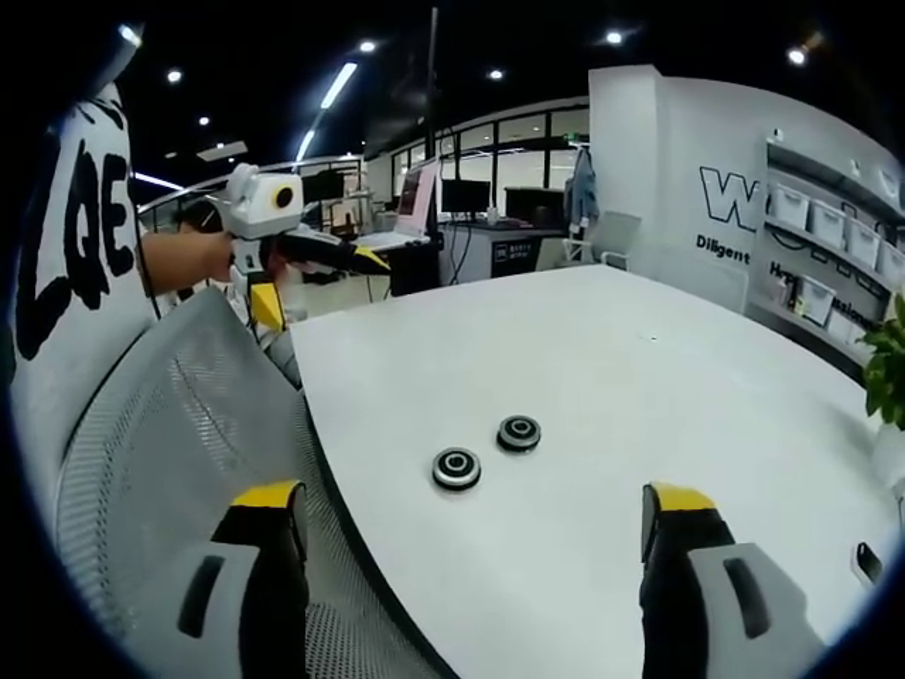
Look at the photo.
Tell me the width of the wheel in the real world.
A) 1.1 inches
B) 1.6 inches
B)
